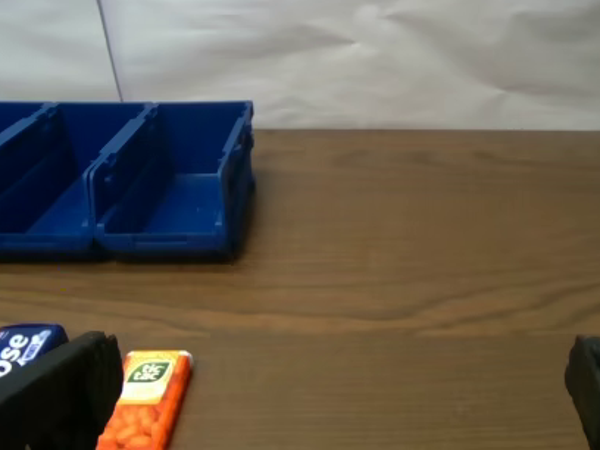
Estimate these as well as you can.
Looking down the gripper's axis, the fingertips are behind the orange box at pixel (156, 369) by 119mm.
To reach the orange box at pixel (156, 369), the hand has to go left.
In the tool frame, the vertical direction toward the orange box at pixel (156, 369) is down.
